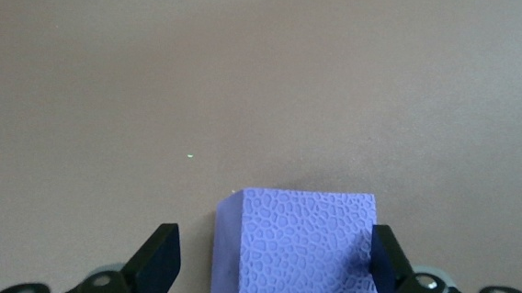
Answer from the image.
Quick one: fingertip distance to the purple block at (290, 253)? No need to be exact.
2cm
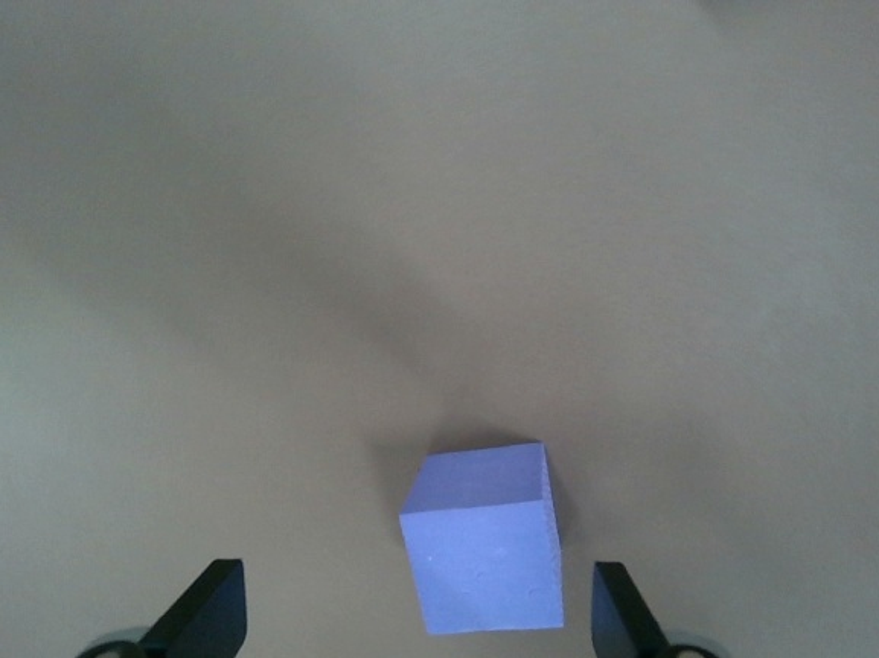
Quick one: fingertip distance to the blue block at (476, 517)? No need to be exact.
7cm
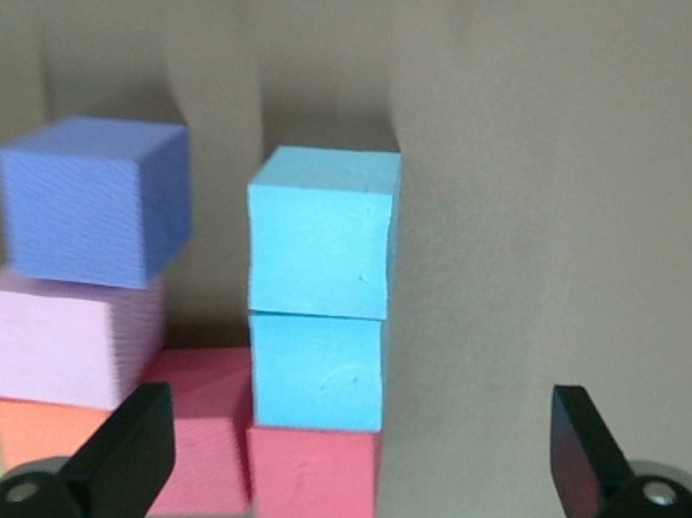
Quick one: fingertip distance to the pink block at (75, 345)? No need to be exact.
19cm
